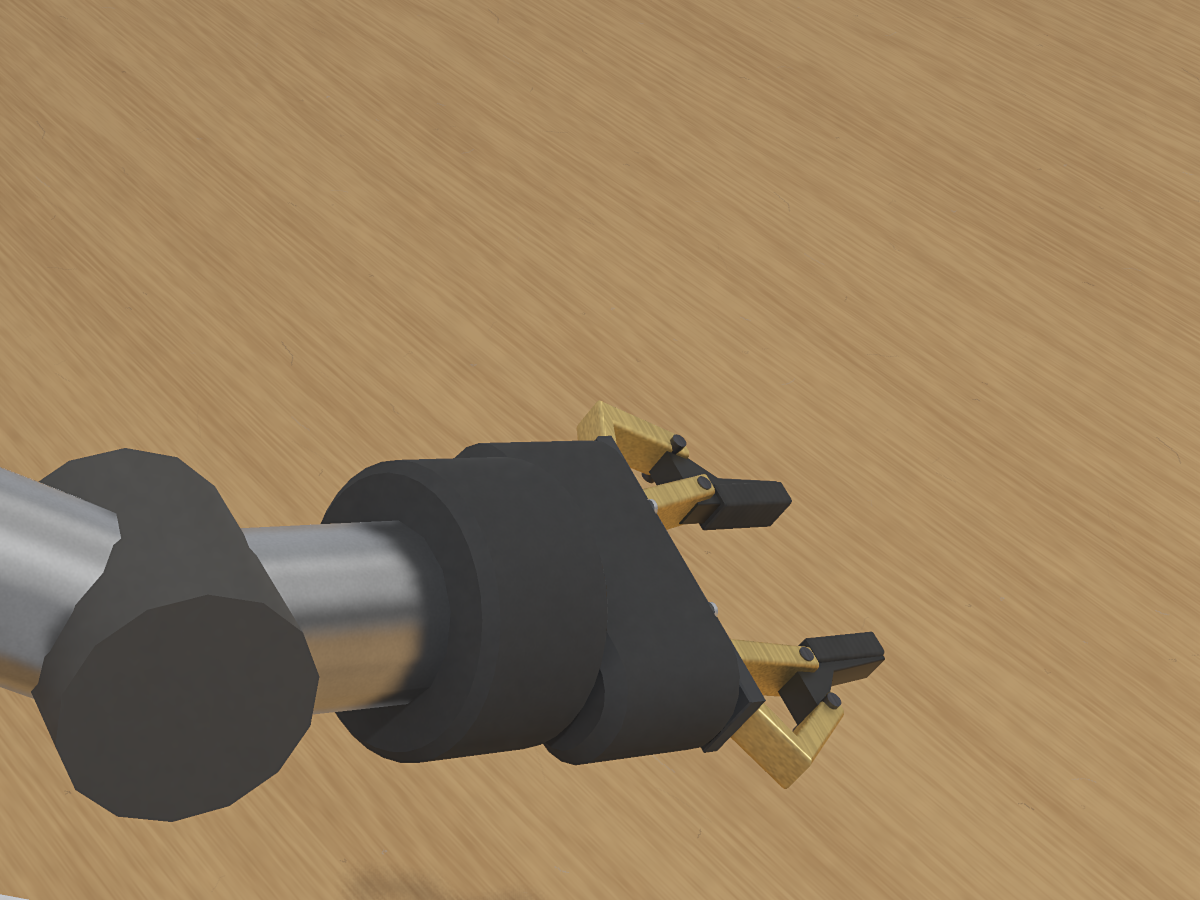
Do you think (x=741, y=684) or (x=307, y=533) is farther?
(x=741, y=684)

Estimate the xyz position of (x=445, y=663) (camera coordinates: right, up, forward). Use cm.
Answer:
(-3.7, -5.1, 64.4)

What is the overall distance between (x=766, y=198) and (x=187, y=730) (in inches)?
44.80

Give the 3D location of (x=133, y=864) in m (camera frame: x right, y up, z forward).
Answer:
(-0.199, -0.176, 1.158)

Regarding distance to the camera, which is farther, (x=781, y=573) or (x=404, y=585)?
(x=781, y=573)

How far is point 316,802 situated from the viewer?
119.3 centimetres

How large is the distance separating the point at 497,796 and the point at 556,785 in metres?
0.027

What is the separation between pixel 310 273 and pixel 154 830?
1.658 ft

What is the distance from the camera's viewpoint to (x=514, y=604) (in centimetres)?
63.8

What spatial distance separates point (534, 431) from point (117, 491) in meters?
0.852

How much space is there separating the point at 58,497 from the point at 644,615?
161 millimetres

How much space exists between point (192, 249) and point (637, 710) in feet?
3.318

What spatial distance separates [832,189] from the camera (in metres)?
1.699

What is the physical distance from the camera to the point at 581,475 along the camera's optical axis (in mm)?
705

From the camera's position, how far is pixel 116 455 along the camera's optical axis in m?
0.619

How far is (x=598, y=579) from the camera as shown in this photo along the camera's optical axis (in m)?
0.658

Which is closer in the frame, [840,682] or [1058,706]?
[840,682]

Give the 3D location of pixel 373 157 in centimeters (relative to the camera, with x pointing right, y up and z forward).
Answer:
(-14.5, 18.7, 173.6)

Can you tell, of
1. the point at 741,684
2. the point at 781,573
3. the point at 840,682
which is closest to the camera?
the point at 741,684

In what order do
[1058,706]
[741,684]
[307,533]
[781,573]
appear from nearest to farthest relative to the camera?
1. [307,533]
2. [741,684]
3. [1058,706]
4. [781,573]

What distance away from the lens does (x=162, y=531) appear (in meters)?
0.593

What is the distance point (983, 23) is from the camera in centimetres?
192.0

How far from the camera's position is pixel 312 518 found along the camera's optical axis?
1383mm
